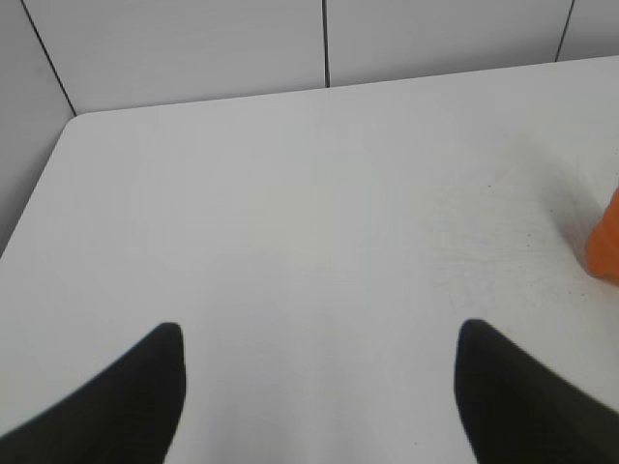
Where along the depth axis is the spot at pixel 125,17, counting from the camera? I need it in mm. 665 millimeters
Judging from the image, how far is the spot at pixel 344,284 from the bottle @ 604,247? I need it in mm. 243 millimeters
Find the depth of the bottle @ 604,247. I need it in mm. 446 millimeters
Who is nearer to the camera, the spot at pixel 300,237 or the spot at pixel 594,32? the spot at pixel 300,237
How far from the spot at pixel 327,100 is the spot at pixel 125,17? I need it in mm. 306 millimeters
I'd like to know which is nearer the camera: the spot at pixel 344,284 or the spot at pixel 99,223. the spot at pixel 344,284
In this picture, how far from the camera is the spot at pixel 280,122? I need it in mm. 697 millimeters
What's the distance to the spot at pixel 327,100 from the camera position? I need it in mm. 731 millimeters
